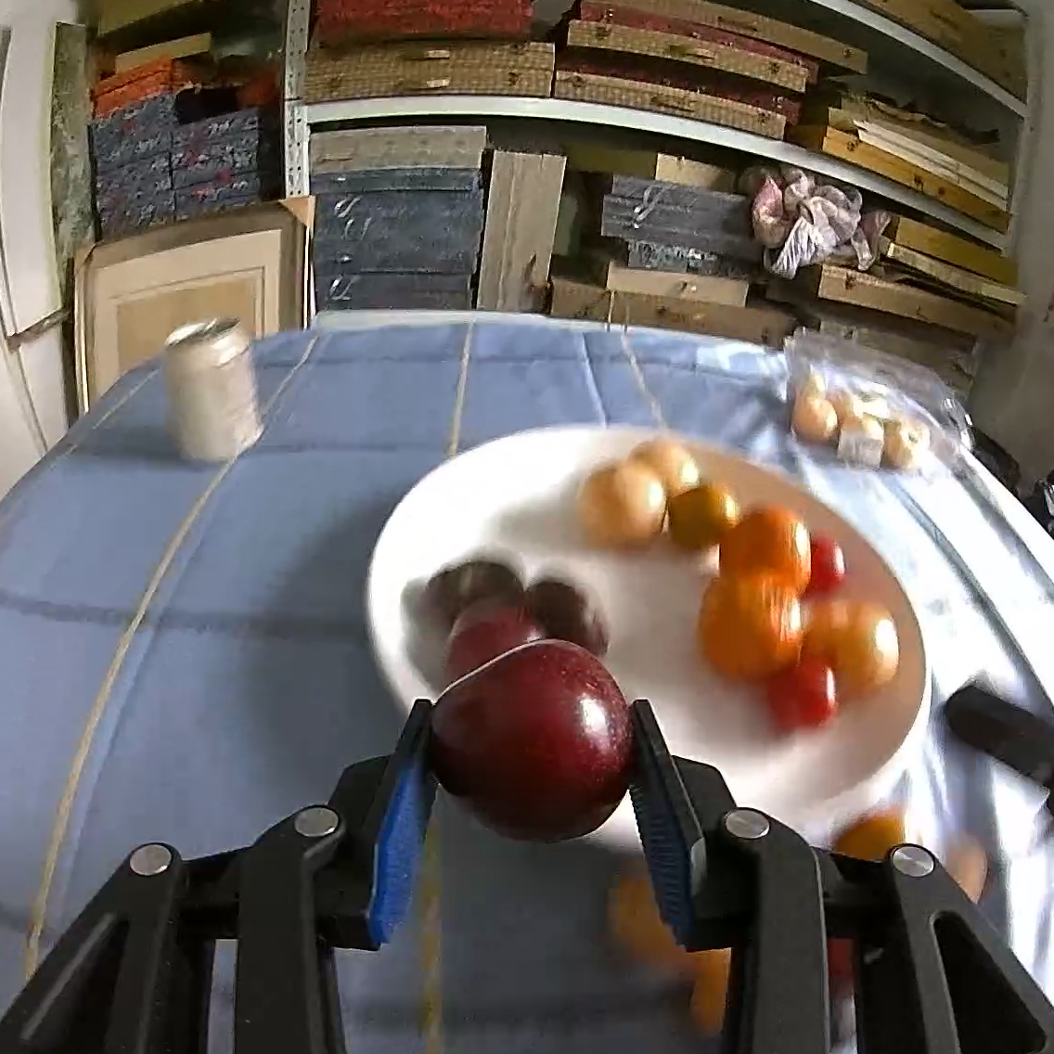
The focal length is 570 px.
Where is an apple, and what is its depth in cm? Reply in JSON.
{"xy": [535, 736], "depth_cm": 9.5}
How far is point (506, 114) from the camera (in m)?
0.912
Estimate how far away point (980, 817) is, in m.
0.184
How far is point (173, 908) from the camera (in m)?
0.055
